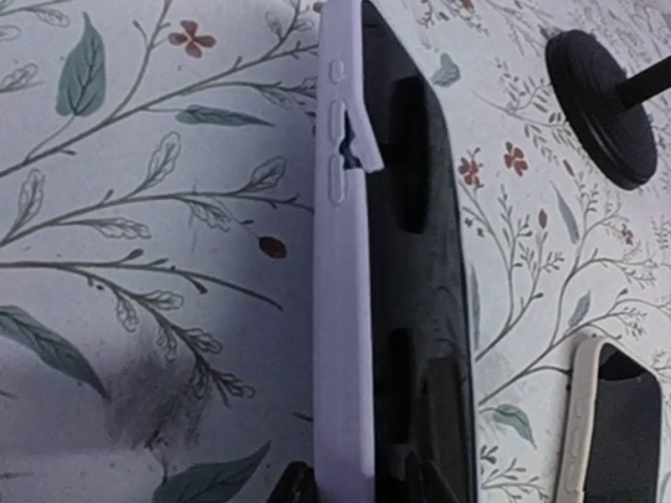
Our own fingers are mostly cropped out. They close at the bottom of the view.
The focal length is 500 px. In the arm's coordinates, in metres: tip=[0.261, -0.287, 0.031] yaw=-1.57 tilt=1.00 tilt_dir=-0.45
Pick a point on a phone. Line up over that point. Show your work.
Phone: pixel (365, 249)
Going straight down, the gripper lands at: (297, 471)
Gap right in the image ≈ -0.012 m, ignoring height (the point only appears right of the landing spot because of the viewpoint)
Gap up in the image ≈ 0.043 m
Image right, in the arm's axes = (cos(yaw), sin(yaw)) = (cos(-1.57), sin(-1.57)) = (0.001, -1.000)
Image up, in the arm's axes = (-sin(yaw), cos(yaw)) = (1.000, 0.001)
Move = gap right × image right + gap up × image up = -0.012 × (0.001, -1.000) + 0.043 × (1.000, 0.001) = (0.043, 0.012) m
Target = tip + move = (0.261, -0.287) + (0.043, 0.012) = (0.304, -0.275) m
Distance to move = √(0.043² + 0.012²) = 0.045 m
Lined up to begin with (within 0.02 m)? 0.045 ≥ 0.02, so no
